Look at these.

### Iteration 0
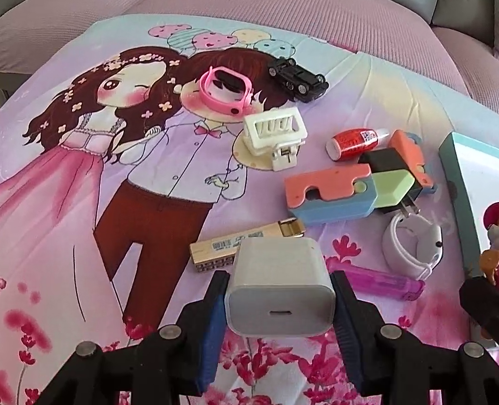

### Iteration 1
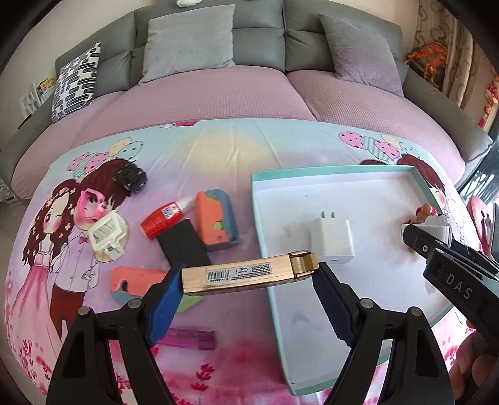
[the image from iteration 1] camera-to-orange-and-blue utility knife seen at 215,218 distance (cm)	20.0
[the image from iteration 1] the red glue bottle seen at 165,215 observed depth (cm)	20.3
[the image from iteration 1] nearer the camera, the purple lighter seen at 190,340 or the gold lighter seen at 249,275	gold lighter
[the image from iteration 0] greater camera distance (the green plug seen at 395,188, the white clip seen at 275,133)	white clip
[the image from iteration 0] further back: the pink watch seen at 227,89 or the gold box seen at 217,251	pink watch
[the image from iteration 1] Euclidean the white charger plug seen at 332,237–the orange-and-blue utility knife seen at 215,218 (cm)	12.0
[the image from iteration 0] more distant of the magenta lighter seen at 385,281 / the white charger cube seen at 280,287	magenta lighter
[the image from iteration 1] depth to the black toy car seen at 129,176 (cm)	22.7
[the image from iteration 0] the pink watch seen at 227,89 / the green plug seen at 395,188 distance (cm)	20.2
